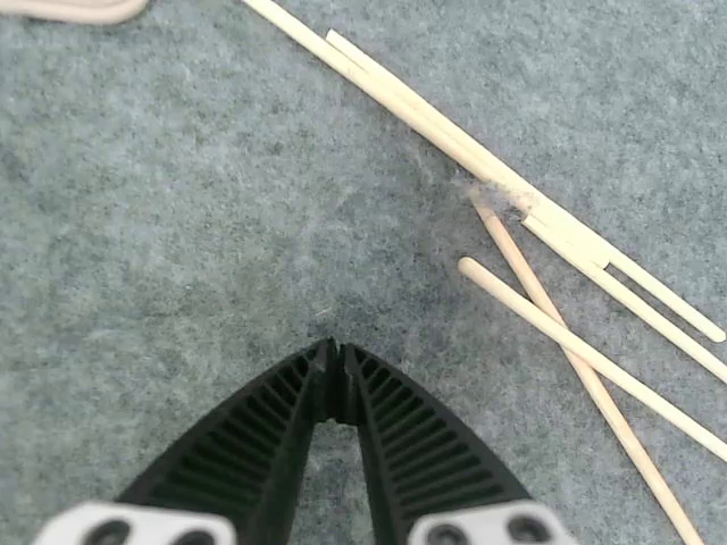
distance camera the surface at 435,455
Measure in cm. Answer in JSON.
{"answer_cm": 9.1}
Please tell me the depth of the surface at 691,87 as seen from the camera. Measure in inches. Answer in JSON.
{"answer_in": 9.6}
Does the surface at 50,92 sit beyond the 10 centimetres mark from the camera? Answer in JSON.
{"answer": true}
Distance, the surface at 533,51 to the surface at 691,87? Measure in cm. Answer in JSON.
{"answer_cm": 8.9}
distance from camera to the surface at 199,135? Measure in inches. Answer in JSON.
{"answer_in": 6.4}
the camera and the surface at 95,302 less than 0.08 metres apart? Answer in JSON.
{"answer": false}
